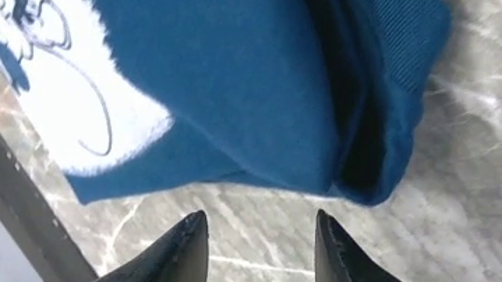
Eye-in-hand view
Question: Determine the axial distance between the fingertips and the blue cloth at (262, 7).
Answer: 4.6 centimeters forward.

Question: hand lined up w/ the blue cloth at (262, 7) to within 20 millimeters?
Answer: Nope.

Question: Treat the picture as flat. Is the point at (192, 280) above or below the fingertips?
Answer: Below.

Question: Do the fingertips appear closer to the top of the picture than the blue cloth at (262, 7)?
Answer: Nope.

